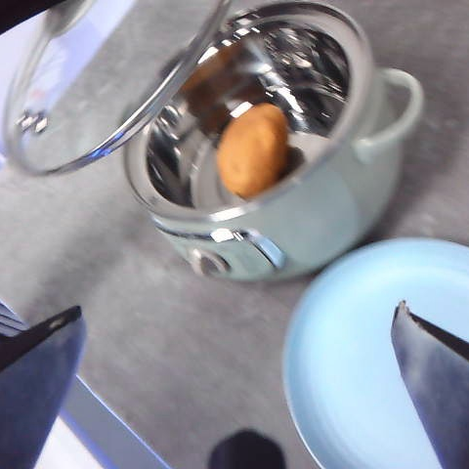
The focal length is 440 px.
- Am I supposed to move up or down in my camera frame to point at the plate at pixel <380, 342>? Reply in plain English.
- In the picture, down.
- With depth held fixed, what translation aligns the gripper with the orange-brown potato at pixel <252, 149>? Reply in plain English.
- Correction is 1.2 centimetres to the right and 0.0 centimetres up.
- What is the remaining forward travel for the fingers to reach the orange-brown potato at pixel <252, 149>? Reply in plain English.
- About 28.0 centimetres.
- Approach-axis distance from fingertips to the steamer at pixel <311, 211>, please. Reply in plain English.
- It's 20.3 centimetres.
